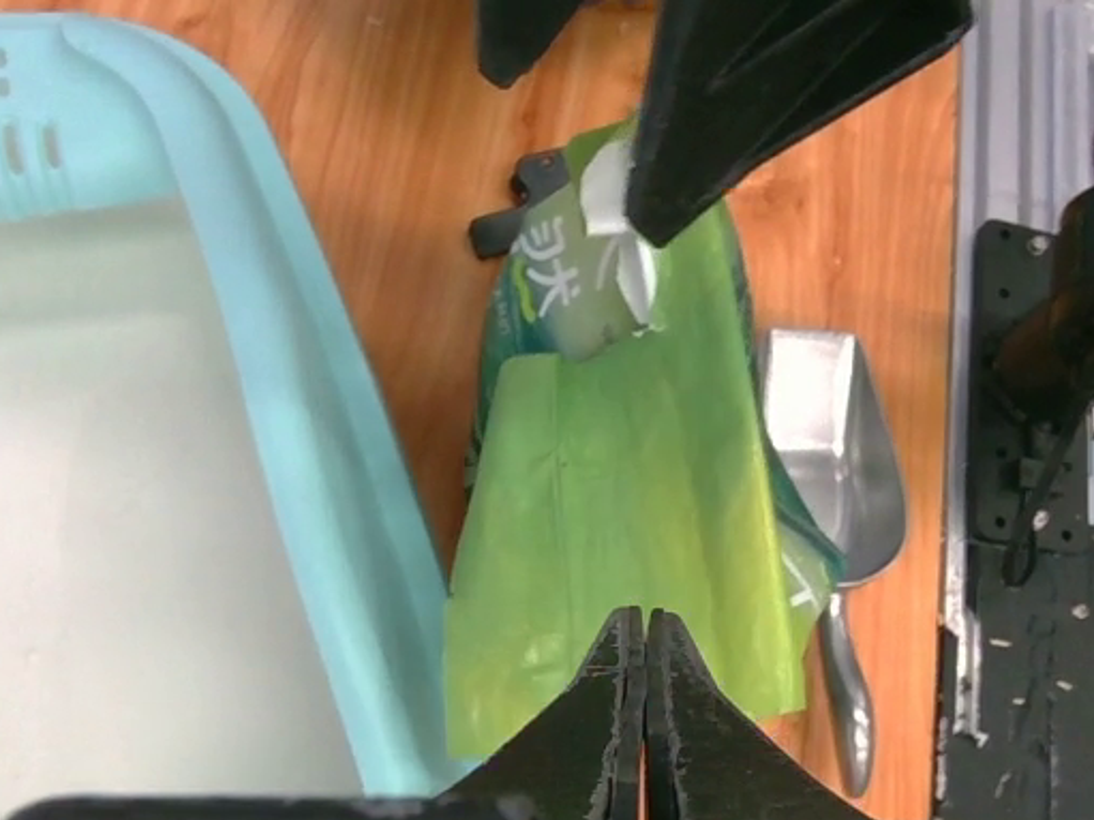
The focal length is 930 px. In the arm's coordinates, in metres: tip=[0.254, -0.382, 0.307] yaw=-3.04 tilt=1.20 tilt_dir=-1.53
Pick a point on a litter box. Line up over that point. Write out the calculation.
Litter box: pixel (90, 589)
Where the gripper would land: (544, 748)
Gap right in the image ≈ -0.203 m
Gap up in the image ≈ 0.063 m
Image right, in the arm's axes = (cos(yaw), sin(yaw)) = (cos(-3.04), sin(-3.04)) = (-0.995, -0.101)
Image up, in the arm's axes = (-sin(yaw), cos(yaw)) = (0.101, -0.995)
Move = gap right · image right + gap up · image up = -0.203 · (-0.995, -0.101) + 0.063 · (0.101, -0.995) = (0.208, -0.042) m
Goal = tip + move = (0.254, -0.382) + (0.208, -0.042) = (0.462, -0.424) m
Length of the move = √(0.208² + (-0.042)²) = 0.212 m
Lined up already (within 0.02 m)? 0.212 ≥ 0.02, so no
